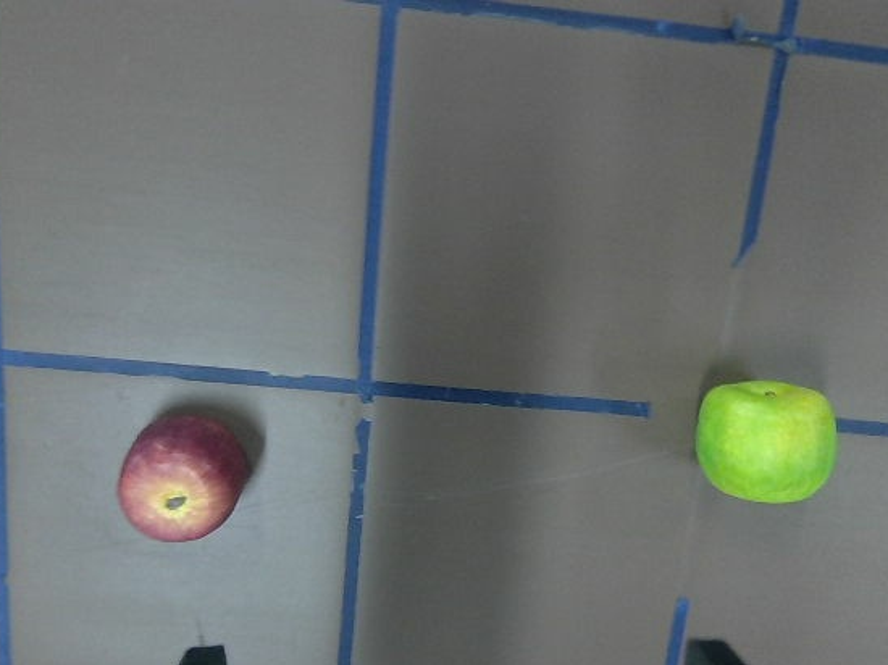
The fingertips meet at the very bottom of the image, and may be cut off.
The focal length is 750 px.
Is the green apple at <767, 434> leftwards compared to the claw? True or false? false
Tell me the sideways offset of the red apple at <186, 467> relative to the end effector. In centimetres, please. 13.6 left
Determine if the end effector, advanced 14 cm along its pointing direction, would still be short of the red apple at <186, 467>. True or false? true
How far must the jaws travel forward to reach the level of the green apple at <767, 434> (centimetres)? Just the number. 28.7
